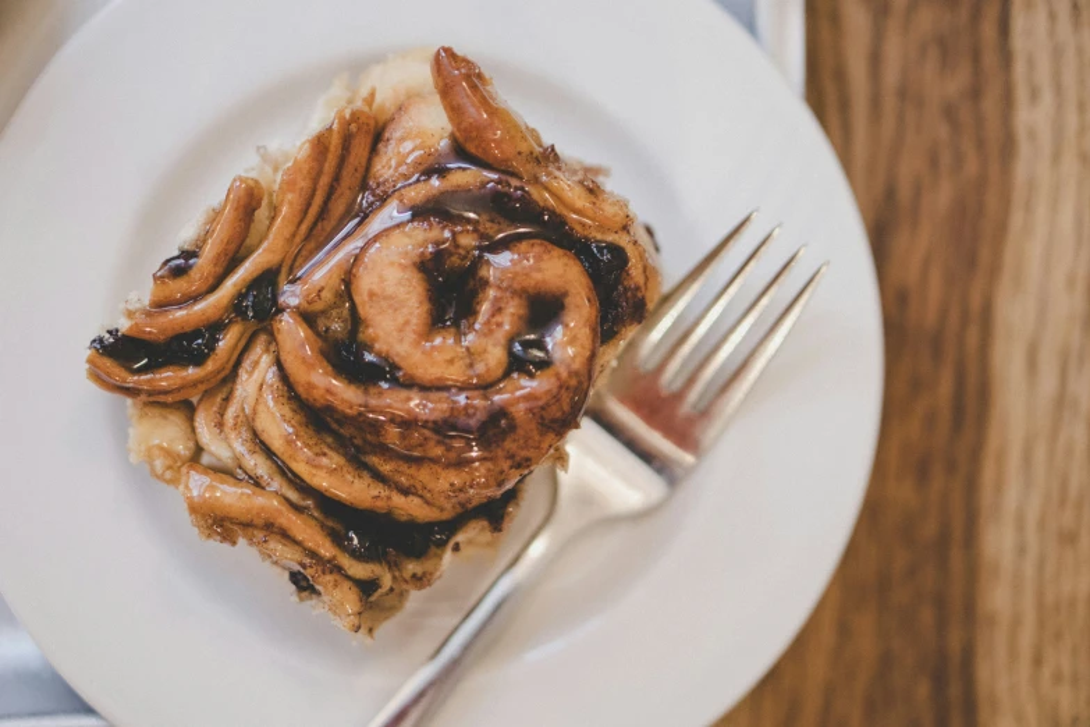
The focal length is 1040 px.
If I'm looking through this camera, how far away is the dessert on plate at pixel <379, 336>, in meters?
0.186
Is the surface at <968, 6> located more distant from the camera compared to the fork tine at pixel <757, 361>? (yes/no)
Yes
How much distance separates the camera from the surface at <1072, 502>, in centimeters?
25.9
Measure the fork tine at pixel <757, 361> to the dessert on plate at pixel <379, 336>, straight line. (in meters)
0.084
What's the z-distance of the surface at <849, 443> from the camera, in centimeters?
22.7
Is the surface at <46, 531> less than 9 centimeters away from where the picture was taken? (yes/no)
No
